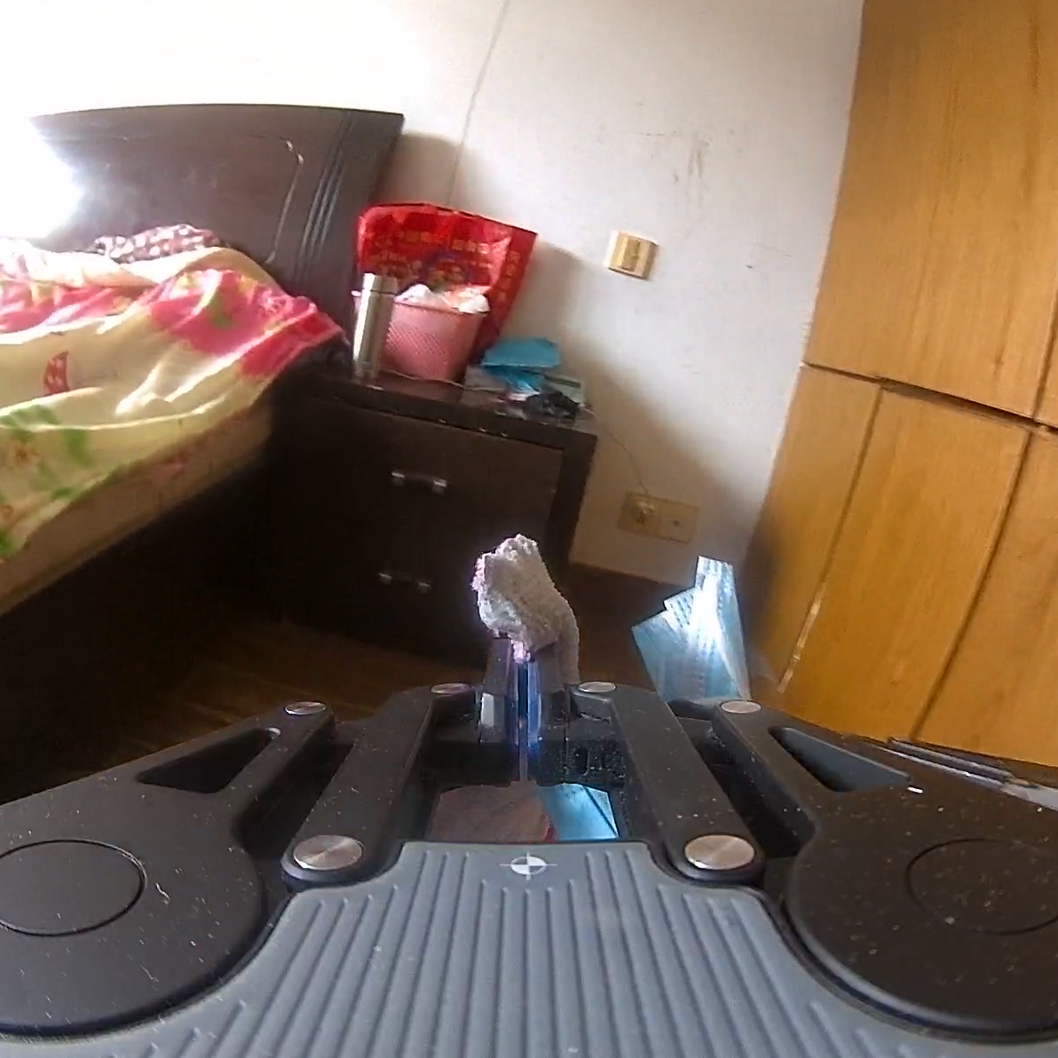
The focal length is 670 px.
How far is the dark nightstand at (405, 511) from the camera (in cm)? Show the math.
True span ≈ 50.7 cm
Edges: (273, 480), (568, 550)
Span in the image = √((568 − 273)² + (550 − 480)²) = 303 px
Depth = focal length × true span ÷ span in the image = 670 × 50.7 ÷ 303 = 112.1 cm
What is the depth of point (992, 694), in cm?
54.6
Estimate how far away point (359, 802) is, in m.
0.069
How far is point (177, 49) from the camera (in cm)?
119.5
